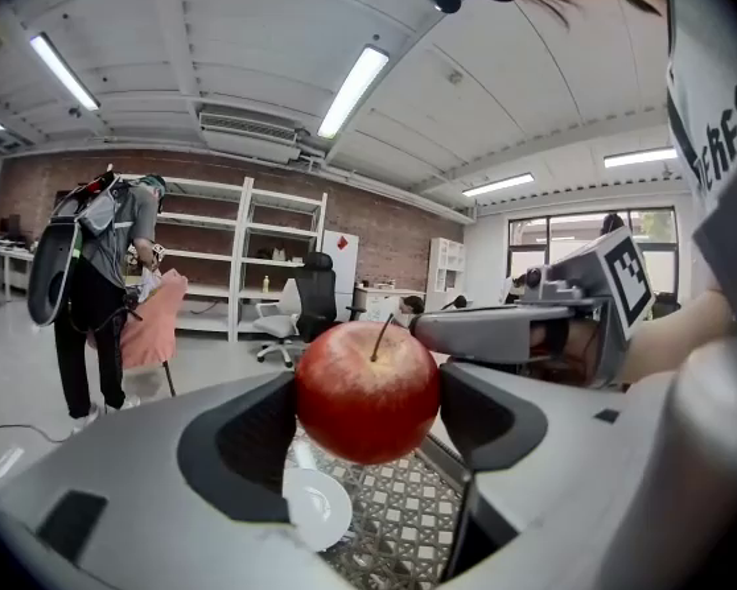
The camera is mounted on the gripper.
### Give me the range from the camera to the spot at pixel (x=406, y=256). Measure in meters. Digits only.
3.744

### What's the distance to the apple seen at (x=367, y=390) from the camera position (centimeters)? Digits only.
9.0

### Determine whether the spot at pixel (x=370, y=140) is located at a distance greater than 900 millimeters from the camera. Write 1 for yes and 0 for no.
1

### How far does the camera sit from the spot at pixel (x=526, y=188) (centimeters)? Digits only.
271.3

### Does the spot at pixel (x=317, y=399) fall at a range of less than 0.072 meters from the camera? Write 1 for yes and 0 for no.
0

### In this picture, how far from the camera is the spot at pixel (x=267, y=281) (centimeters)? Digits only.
210.7

